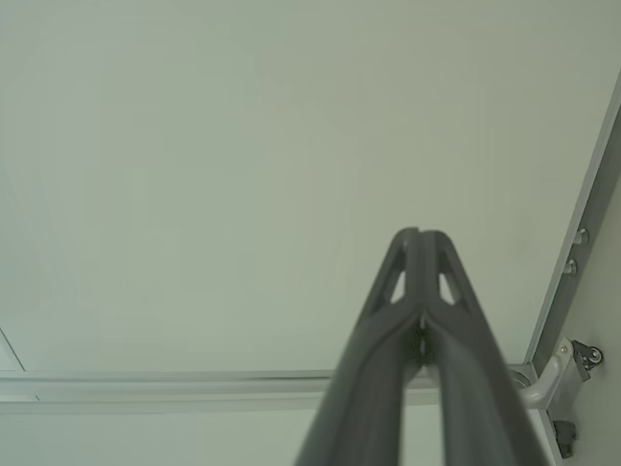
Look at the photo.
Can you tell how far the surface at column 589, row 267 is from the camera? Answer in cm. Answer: 90 centimeters.
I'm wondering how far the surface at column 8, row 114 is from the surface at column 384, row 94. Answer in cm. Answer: 59 centimeters.
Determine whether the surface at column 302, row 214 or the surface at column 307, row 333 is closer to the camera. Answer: The surface at column 302, row 214.
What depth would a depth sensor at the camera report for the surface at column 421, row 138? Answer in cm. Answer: 77 centimeters.
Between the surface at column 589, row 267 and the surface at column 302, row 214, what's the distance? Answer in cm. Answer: 61 centimeters.
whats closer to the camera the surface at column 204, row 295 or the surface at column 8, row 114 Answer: The surface at column 8, row 114.
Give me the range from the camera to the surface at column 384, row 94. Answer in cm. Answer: 73 centimeters.
